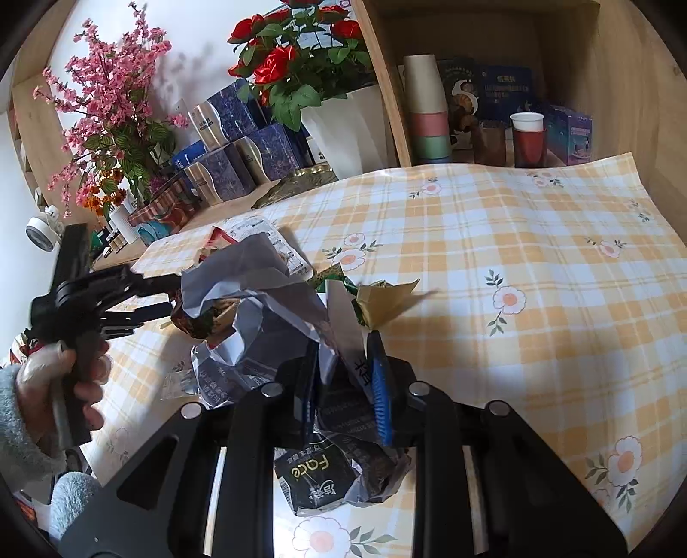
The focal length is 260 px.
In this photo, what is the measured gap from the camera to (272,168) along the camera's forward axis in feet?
2.312

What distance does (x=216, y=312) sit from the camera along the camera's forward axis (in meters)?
0.212

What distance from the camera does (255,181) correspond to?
752 mm

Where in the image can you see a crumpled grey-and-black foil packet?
[266,309]

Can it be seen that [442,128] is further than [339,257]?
Yes

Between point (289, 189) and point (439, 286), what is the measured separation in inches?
19.32

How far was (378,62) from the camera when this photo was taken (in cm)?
28.7

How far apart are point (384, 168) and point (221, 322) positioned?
394 millimetres

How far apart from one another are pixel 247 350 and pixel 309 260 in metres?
0.216

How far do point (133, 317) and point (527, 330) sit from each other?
0.408m

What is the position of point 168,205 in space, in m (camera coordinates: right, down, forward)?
(-0.573, -0.227, 0.707)

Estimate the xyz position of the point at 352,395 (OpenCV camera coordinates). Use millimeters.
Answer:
(3, 49, 101)

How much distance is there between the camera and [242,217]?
508 millimetres

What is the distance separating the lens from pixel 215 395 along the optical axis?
0.110 m

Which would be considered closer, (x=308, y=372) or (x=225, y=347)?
(x=308, y=372)

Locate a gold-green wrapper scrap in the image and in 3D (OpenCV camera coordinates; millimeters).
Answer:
[386, 300], at (34, 20, 207)

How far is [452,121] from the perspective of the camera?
48.4cm

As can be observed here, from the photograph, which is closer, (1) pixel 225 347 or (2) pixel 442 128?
(1) pixel 225 347

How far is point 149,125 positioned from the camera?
69.7cm
